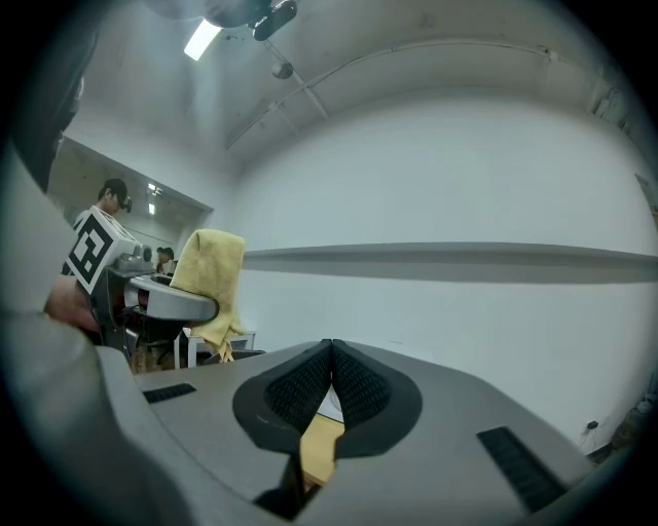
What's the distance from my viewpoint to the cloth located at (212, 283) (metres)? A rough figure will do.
~0.14 metres
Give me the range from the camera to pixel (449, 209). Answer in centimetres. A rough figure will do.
~62 centimetres
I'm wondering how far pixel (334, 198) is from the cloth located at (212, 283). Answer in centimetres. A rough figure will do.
~97 centimetres
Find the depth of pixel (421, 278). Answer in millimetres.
~749 millimetres
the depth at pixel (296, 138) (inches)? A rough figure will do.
~62 inches
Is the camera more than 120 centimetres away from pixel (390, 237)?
no
